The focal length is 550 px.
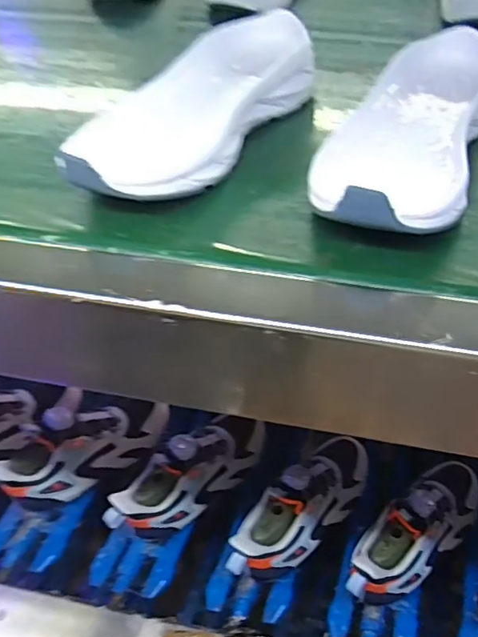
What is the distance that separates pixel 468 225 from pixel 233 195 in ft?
0.464

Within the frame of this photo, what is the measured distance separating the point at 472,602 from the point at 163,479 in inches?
13.94

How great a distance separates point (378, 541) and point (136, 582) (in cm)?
27.1

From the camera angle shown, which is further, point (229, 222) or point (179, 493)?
point (179, 493)

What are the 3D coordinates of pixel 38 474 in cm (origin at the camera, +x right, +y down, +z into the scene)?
(-21.9, 18.0, 63.6)

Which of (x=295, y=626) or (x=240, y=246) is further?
(x=295, y=626)

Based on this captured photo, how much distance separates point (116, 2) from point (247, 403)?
442 mm

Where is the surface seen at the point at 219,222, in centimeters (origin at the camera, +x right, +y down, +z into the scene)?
(-0.8, -5.1, 34.1)

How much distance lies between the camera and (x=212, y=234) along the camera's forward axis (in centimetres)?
33.3

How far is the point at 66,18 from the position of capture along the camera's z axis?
0.619 metres

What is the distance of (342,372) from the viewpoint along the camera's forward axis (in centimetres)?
70.3

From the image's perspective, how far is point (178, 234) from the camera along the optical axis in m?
0.334

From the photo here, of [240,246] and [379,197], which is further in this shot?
[240,246]

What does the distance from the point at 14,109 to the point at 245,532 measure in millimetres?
401

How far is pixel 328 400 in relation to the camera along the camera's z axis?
0.710 metres

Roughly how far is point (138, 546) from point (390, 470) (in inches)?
13.05

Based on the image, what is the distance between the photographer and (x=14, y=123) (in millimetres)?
457

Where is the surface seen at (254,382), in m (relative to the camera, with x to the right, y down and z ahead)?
(0.024, 0.093, 0.752)

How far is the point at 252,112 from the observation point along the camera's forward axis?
397mm

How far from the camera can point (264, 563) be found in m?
0.527

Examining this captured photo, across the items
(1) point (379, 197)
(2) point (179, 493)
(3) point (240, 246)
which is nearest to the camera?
(1) point (379, 197)

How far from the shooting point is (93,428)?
67.6 cm

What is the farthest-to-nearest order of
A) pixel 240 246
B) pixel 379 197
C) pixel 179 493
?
pixel 179 493
pixel 240 246
pixel 379 197
